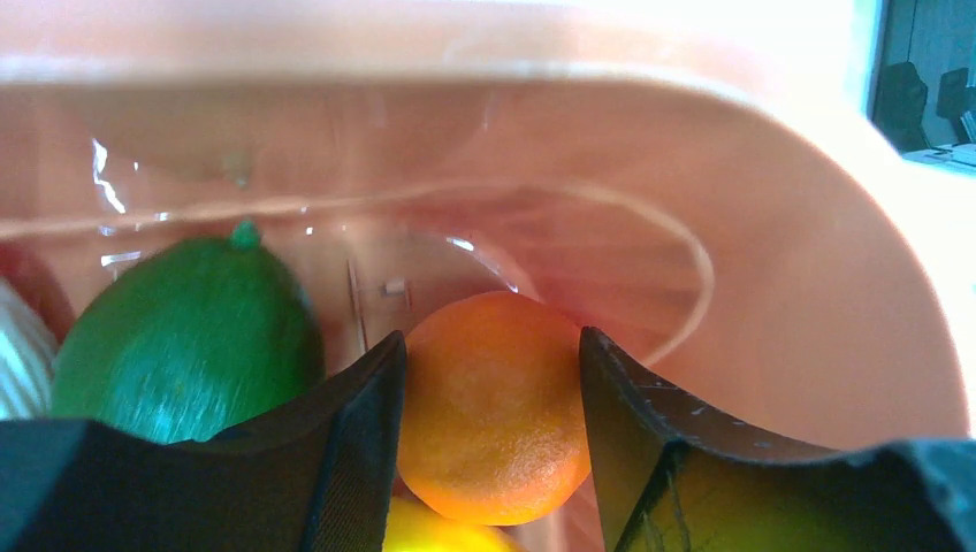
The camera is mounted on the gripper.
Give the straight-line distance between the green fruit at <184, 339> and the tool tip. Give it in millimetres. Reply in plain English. The gap from the gripper tips to the green fruit at <184, 339> is around 81 millimetres.
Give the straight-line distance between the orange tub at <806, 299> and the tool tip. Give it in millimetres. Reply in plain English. The gap from the gripper tips to the orange tub at <806, 299> is around 83 millimetres.
